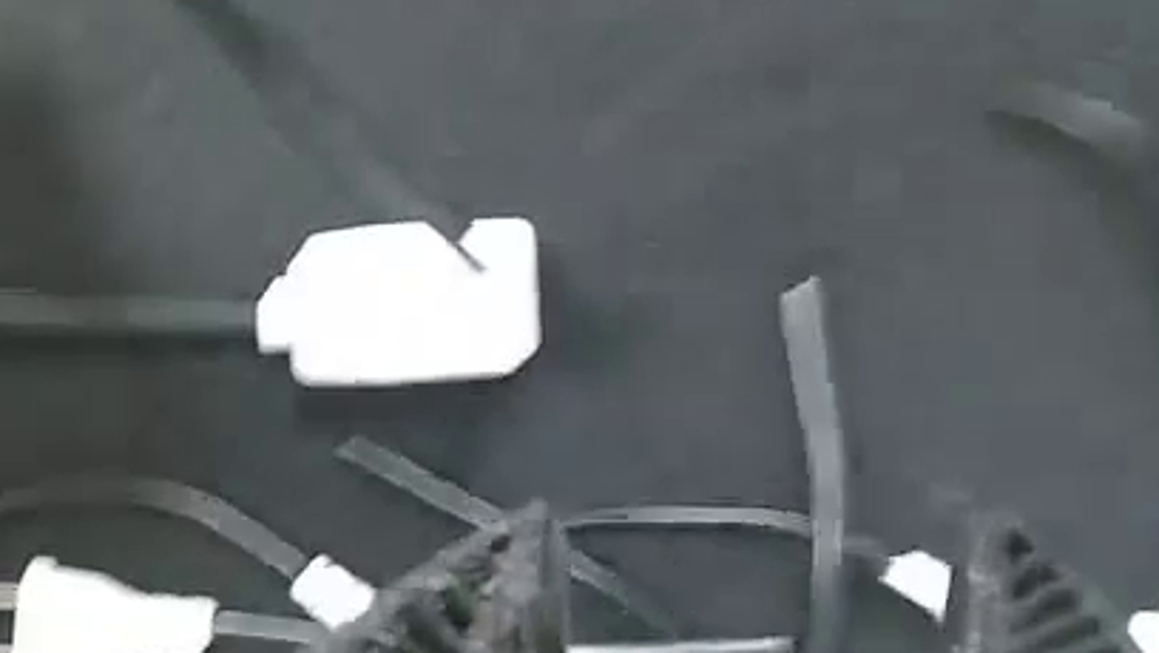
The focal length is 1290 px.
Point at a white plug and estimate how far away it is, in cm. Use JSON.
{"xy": [379, 305], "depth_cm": 27.3}
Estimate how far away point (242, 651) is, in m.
0.288
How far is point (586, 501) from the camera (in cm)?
30.0
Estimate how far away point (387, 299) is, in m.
0.273
